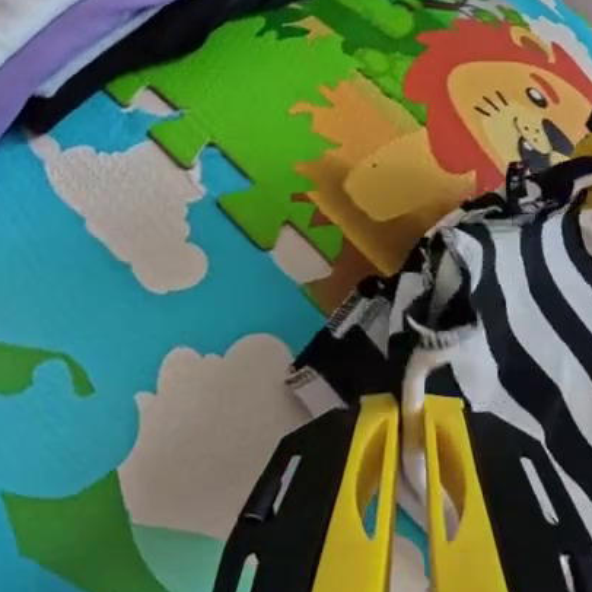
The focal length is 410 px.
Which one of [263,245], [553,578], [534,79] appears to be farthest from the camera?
[534,79]

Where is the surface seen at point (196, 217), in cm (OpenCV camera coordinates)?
(-8.1, -6.3, 33.3)

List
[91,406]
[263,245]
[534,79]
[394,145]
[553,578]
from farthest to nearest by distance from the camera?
[534,79] > [394,145] > [263,245] > [91,406] > [553,578]

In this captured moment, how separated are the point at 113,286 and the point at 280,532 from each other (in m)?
0.271

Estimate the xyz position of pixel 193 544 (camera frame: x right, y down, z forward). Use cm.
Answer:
(-8.1, 16.3, 25.0)

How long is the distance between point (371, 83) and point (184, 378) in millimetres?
349

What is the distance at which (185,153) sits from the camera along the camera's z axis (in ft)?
1.152

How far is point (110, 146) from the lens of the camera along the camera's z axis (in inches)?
13.43

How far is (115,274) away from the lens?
0.307 m

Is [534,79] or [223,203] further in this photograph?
[534,79]

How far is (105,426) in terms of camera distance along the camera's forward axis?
0.269m

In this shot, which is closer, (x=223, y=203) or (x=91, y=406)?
(x=91, y=406)

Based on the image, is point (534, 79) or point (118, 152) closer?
point (118, 152)

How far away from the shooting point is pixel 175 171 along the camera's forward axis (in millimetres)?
344

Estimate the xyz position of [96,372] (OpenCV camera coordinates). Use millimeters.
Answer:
(-144, 47, 281)

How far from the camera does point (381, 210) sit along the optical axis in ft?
1.201

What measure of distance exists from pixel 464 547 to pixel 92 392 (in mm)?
277

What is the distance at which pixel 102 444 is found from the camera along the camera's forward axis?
0.868 ft

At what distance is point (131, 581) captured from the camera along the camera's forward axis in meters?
0.233

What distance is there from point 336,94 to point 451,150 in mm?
133

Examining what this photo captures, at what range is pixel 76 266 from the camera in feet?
0.995

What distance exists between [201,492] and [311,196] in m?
0.249

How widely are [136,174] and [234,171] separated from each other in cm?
8.1
